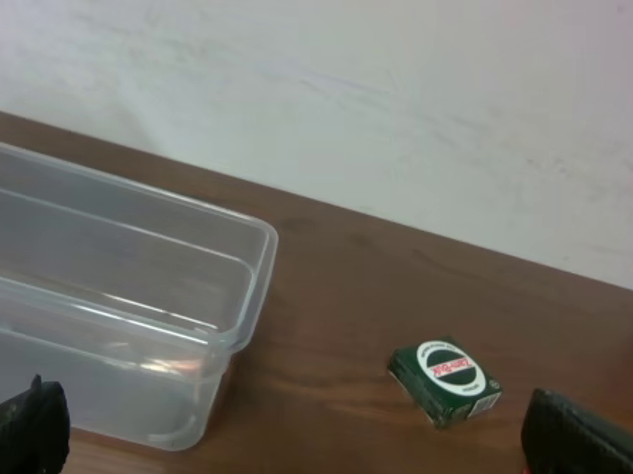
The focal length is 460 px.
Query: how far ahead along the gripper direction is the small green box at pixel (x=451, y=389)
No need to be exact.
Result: 19 cm from the fingertips.
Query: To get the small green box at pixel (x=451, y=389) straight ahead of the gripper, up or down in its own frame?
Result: You'd move down.
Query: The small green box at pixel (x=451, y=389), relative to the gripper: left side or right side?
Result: right
